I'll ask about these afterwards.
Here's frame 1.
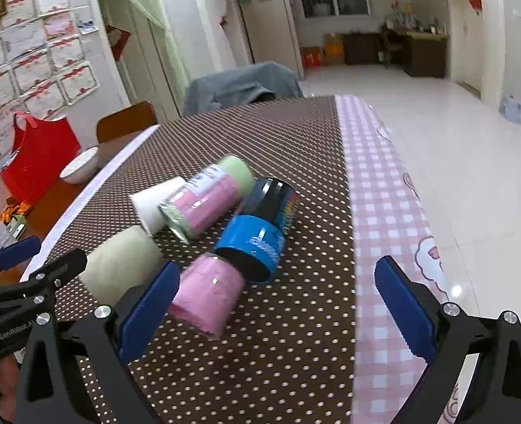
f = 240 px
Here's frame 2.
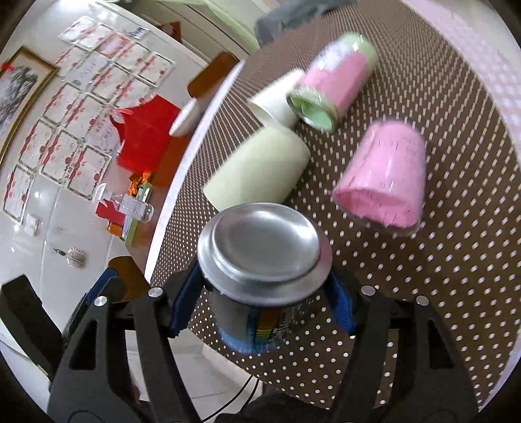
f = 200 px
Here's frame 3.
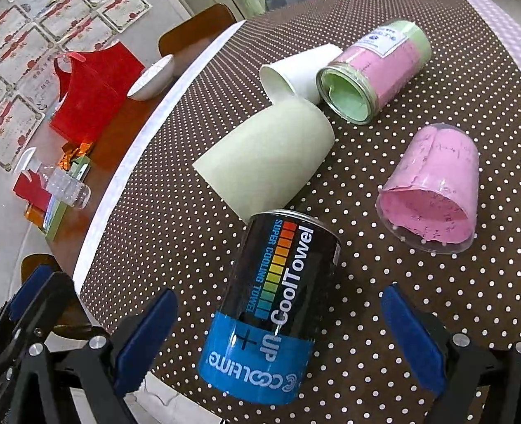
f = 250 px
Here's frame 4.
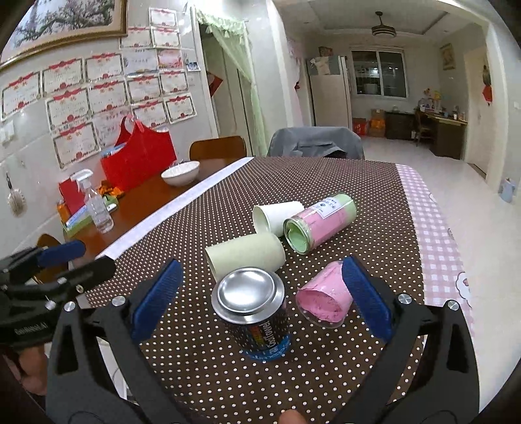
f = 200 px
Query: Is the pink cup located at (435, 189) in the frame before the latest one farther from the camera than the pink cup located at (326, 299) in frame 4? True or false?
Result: False.
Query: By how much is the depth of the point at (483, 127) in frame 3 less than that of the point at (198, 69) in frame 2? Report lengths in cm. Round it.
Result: 114 cm.
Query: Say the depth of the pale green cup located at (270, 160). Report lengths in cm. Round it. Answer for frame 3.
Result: 18 cm.
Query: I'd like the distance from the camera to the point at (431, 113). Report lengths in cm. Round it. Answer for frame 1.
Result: 185 cm.
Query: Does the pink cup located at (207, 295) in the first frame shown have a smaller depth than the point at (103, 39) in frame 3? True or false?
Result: True.
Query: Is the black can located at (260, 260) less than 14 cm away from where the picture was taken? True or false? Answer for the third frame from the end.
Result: True.
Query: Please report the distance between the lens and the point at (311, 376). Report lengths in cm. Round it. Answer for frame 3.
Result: 15 cm.
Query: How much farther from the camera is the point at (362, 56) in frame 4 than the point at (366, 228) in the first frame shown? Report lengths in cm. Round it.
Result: 308 cm.
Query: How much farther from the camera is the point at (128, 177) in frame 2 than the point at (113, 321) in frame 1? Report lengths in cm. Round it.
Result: 88 cm.
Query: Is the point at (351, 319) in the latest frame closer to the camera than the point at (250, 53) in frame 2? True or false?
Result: True.
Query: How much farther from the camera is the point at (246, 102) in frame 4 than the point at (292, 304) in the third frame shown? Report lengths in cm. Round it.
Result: 218 cm.
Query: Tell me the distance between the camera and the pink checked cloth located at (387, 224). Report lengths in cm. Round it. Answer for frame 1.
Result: 27 cm.
